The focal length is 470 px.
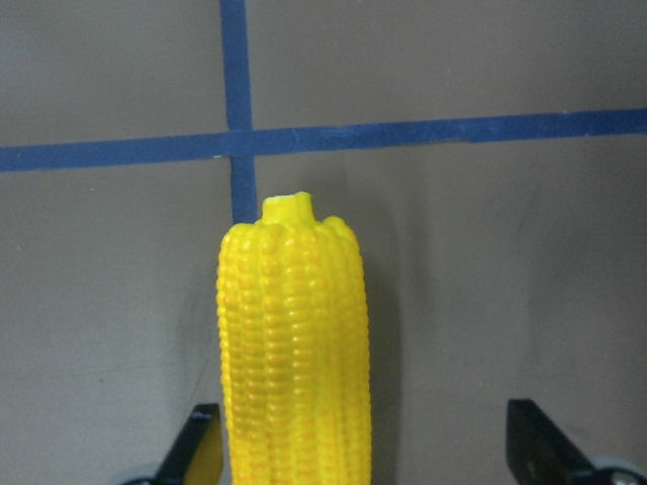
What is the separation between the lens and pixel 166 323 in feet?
0.619

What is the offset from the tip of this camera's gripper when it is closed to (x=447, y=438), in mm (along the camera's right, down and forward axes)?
(37, 21, 29)

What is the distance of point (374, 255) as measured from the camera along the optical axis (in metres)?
0.188

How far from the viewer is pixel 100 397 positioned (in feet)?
0.622

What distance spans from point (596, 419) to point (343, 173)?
0.143 meters

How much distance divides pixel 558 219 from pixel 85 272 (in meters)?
0.191

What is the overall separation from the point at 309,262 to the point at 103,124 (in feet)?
0.351

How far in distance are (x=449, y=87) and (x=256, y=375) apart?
0.131m

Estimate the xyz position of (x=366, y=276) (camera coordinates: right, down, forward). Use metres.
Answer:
(0.017, 0.013, 0.188)

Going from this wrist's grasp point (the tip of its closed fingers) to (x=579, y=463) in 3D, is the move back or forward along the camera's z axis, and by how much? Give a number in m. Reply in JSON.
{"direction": "back", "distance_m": 0.050}

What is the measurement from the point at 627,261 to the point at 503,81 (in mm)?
87

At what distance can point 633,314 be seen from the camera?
0.188 metres

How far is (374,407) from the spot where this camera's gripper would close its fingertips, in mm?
31

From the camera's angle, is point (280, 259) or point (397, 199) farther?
point (397, 199)

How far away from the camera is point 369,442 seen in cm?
16.3

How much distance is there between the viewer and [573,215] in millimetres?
187

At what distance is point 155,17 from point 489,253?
16.3cm

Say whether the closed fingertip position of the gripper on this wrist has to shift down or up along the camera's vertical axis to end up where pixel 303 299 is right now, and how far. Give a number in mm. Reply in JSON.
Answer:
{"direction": "up", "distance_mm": 41}

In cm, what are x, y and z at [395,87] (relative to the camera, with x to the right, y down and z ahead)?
(2.8, -6.2, 18.6)

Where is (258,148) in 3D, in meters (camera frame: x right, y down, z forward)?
(-0.026, -0.038, 0.187)

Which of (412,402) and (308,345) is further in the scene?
(412,402)

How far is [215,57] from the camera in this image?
0.186m

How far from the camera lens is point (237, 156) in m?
0.187

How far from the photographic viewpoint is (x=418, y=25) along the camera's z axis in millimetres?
185

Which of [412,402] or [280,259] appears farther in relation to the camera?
[412,402]
